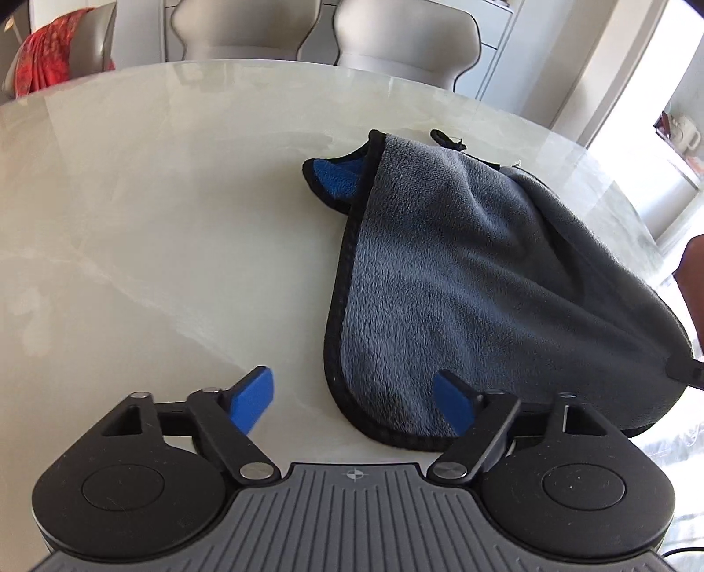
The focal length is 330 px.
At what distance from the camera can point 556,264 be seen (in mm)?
227

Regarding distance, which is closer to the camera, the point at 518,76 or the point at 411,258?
the point at 411,258

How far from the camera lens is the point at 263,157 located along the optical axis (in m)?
0.26

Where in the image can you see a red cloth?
(57, 57)

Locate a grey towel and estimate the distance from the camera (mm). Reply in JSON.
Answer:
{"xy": [462, 281], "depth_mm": 207}

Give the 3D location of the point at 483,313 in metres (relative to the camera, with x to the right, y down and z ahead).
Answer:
(0.085, 0.009, 0.198)

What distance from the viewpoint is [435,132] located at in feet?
1.09

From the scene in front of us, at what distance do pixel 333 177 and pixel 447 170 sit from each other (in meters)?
0.09

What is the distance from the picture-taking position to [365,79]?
15.74 inches

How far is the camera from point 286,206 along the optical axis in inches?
9.09

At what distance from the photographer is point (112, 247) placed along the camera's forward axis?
0.18 metres

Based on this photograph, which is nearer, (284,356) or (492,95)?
(284,356)

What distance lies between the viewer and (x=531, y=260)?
0.23 metres

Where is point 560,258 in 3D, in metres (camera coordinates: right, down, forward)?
(0.172, -0.033, 0.230)

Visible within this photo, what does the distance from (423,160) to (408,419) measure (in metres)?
0.16

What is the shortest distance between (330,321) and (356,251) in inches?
1.95

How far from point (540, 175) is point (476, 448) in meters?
0.41

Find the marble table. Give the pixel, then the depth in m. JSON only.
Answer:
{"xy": [154, 219], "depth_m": 0.203}

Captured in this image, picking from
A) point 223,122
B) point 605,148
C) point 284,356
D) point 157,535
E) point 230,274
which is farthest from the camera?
point 605,148

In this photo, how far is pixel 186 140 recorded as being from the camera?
0.26 meters
